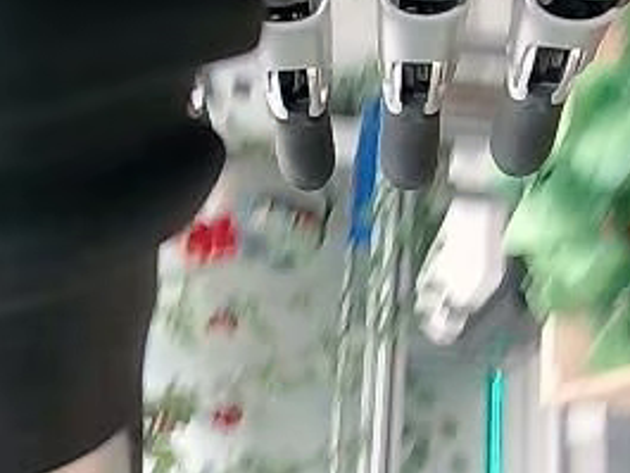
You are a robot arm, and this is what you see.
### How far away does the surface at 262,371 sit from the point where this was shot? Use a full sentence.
The z-distance from the camera to the surface at 262,371 is 96.3 centimeters.

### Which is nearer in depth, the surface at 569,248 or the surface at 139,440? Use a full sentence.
Comparing the surface at 569,248 with the surface at 139,440, the nearer to the camera is the surface at 139,440.

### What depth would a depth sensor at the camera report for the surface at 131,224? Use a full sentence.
The range from the camera to the surface at 131,224 is 5.9 centimeters.

